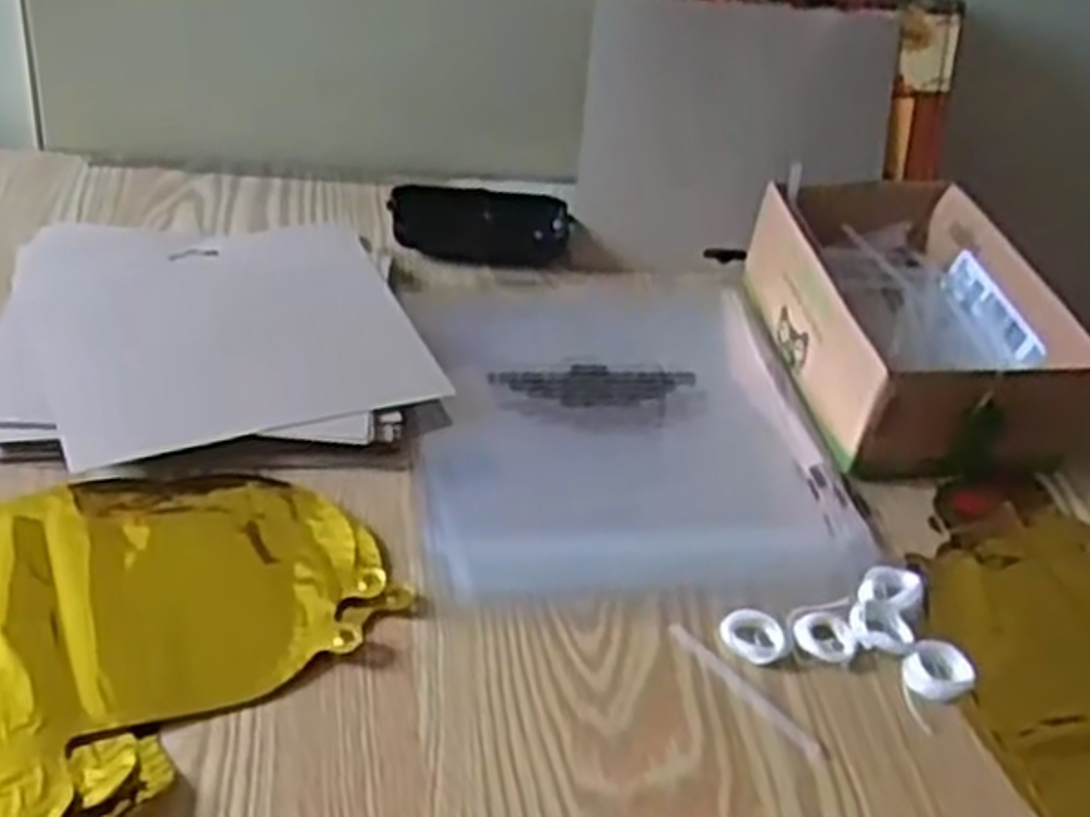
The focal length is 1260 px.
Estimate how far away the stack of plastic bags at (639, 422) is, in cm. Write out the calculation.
Opposite edges: (422, 547), (878, 547)
True size ~ 24.3 cm
Size in pixels = 878 - 422 = 456 px
Depth = focal length * true size / size in pixels = 1260 * 24.3 / 456 = 67.1 cm
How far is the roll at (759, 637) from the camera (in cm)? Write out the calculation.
Opposite edges: (719, 637), (788, 637)
True size ~ 3.0 cm
Size in pixels = 788 - 719 = 69 px
Depth = focal length * true size / size in pixels = 1260 * 3.0 / 69 = 54.8 cm
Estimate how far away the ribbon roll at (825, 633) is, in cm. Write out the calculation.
Opposite edges: (793, 639), (856, 639)
True size ~ 2.8 cm
Size in pixels = 856 - 793 = 63 px
Depth = focal length * true size / size in pixels = 1260 * 2.8 / 63 = 56.0 cm
